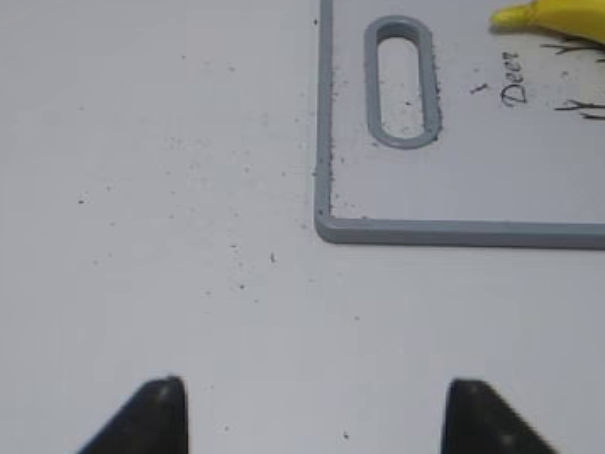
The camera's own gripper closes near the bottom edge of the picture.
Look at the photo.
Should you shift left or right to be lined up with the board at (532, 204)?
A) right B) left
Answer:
A)
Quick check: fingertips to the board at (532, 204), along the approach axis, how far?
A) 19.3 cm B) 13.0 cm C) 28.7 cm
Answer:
C)
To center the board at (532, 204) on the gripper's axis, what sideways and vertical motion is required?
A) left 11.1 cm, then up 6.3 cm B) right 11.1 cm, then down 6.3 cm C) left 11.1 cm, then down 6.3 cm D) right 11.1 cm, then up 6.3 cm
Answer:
B)
